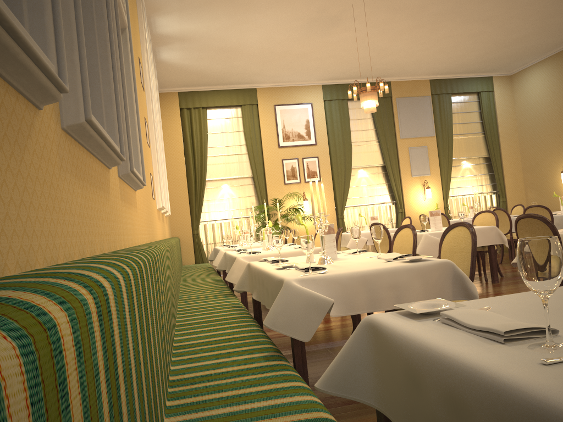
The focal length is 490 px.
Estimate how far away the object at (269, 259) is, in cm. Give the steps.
Opposite edges: (259, 259), (279, 259)
Physical size ≈ 17.3 cm
Size in the image = 279 − 259 = 20 px
Depth = focal length × physical size / size in the image = 490 × 17.3 / 20 = 423.9 cm
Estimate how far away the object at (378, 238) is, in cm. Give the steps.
Opposite edges: (370, 225), (379, 256)
Physical size ≈ 22.5 cm
Size in the image = √((379 − 370)² + (256 − 225)²) = 32 px
Depth = focal length × physical size / size in the image = 490 × 22.5 / 32 = 344.5 cm
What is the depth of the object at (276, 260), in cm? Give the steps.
Opposite edges: (264, 259), (288, 261)
Physical size ≈ 19.9 cm
Size in the image = √((288 − 264)² + (261 − 259)²) = 24 px
Depth = focal length × physical size / size in the image = 490 × 19.9 / 24 = 406.3 cm
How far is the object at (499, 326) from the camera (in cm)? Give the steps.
Opposite edges: (443, 311), (540, 337)
Physical size ≈ 24.9 cm
Size in the image = √((540 − 443)² + (337 − 311)²) = 100 px
Depth = focal length × physical size / size in the image = 490 × 24.9 / 100 = 122.0 cm
